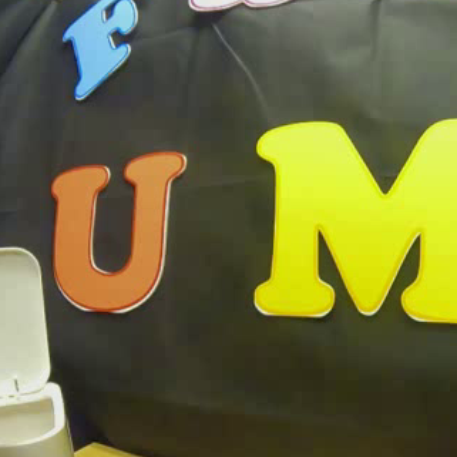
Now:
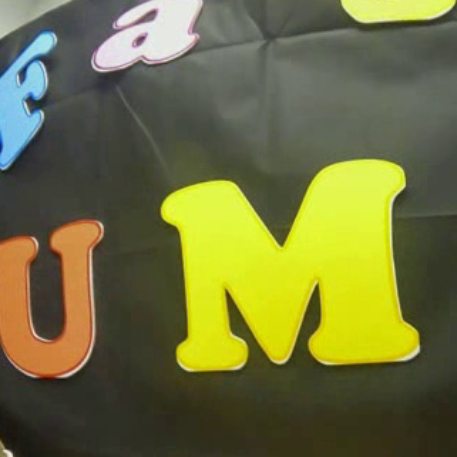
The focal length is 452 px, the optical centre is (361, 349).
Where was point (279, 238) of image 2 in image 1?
[383, 185]
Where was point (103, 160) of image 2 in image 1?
[193, 95]
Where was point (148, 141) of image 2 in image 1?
[247, 79]
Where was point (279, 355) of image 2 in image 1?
[368, 306]
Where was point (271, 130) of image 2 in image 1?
[381, 80]
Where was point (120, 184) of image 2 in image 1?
[209, 120]
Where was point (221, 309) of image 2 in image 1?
[311, 252]
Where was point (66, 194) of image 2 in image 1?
[147, 126]
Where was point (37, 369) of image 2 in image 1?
[92, 302]
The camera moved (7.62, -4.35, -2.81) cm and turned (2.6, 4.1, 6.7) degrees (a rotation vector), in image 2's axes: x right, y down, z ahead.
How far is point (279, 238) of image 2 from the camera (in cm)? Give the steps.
Match in image 1: (383, 185)
Lens distortion: too large to triangulate
Estimated depth ≈ 62.1 cm
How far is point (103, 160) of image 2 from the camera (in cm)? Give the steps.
Match in image 1: (193, 95)
Lens distortion: too large to triangulate
Estimated depth ≈ 63.5 cm
